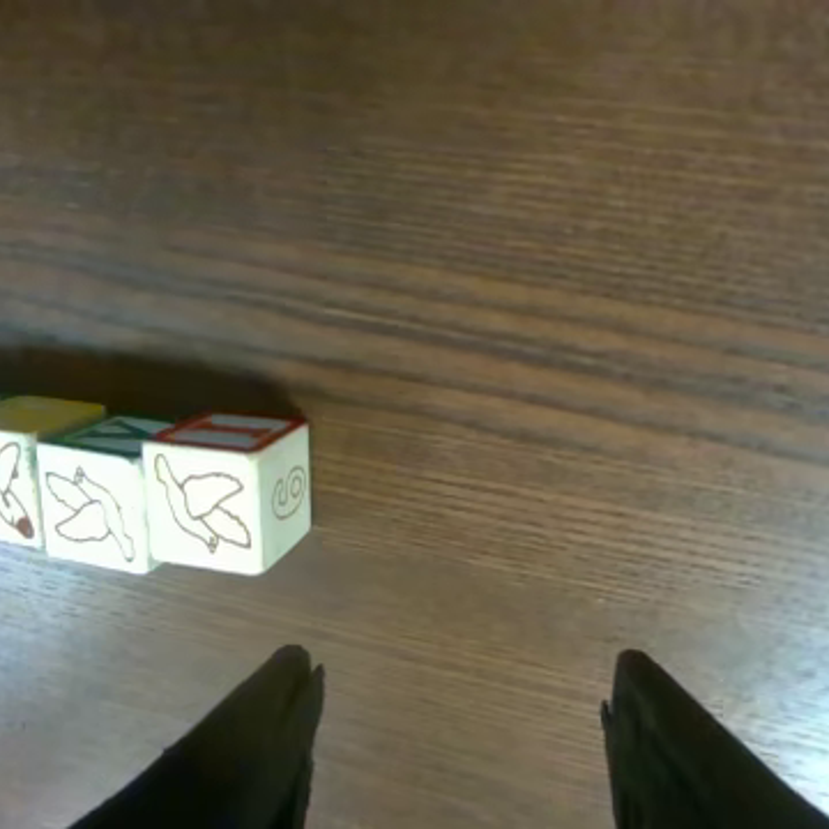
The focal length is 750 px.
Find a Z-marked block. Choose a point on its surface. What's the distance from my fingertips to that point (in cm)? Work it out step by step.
Where the fingertips would meet: at (457, 686), depth ~ 9.5 cm
Z-marked block: at (226, 464), depth ~ 16.8 cm
Ahead = object depth - fingertip depth = 16.8 - 9.5 = 7.3 cm
Right of the fingertips ~ -5.2 cm
Down from the fingertips ~ -2.3 cm
Total distance = sqrt(ahead**2 + right**2 + down**2) = sqrt(7.3**2 + (-5.2)**2 + (-2.3)**2) = 9.3 cm
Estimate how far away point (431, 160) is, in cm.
17.0
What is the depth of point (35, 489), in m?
0.183
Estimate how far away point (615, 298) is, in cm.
16.8
